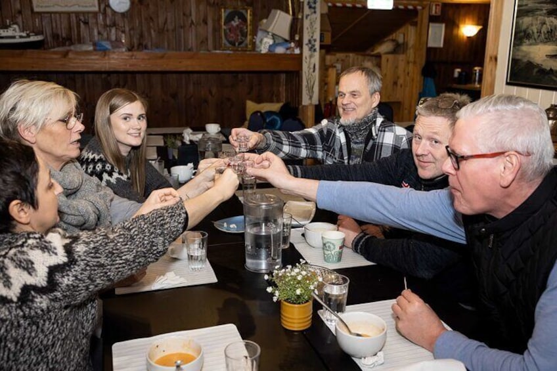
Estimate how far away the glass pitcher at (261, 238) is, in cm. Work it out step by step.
Edge pixels: (264, 194), (264, 274)
True size ≈ 28.1 cm
Size in pixels = 274 - 194 = 80 px
Focal length ≈ 500 px
Depth = focal length * true size / size in pixels = 500 * 28.1 / 80 = 175.6 cm
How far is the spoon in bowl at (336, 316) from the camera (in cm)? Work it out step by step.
Edge pixels: (312, 292), (364, 336)
True size ≈ 17.9 cm
Size in pixels = sqrt((364 - 312)^2 + (336 - 292)^2) = 68 px
Depth = focal length * true size / size in pixels = 500 * 17.9 / 68 = 131.6 cm
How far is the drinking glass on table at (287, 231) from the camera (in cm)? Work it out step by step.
Edge pixels: (287, 213), (285, 249)
True size ≈ 13.7 cm
Size in pixels = sqrt((287 - 285)^2 + (249 - 213)^2) = 36 px
Depth = focal length * true size / size in pixels = 500 * 13.7 / 36 = 190.3 cm
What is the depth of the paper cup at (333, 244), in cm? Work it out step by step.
Edge pixels: (333, 230), (333, 263)
True size ≈ 12.0 cm
Size in pixels = 263 - 230 = 33 px
Depth = focal length * true size / size in pixels = 500 * 12.0 / 33 = 181.8 cm
